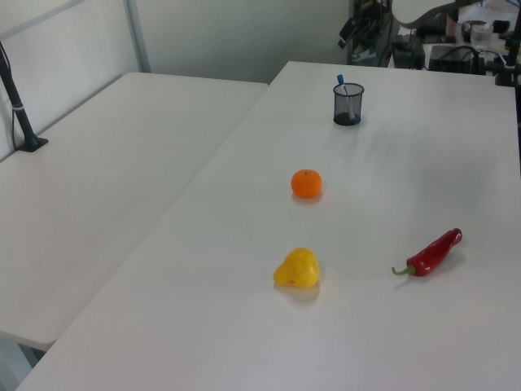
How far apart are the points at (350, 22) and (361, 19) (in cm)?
3.2
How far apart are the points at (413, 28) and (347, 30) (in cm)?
22.2
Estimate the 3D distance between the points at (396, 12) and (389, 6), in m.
0.122
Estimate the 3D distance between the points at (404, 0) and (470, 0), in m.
0.131
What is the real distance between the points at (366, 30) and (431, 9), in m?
0.340
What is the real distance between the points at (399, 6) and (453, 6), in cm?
10.8
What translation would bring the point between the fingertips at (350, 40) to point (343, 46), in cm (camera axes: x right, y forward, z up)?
-2.4, -2.7, -2.3
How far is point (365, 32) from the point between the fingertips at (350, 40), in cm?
4.4
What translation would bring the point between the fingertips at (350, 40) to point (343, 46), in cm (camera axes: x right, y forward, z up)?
-2.2, -2.9, -2.4
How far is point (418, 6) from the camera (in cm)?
100.9
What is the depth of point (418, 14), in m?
1.017
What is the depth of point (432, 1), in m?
0.989
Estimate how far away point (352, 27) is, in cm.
122.3
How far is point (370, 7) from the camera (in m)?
1.194
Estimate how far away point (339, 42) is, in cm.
130.5
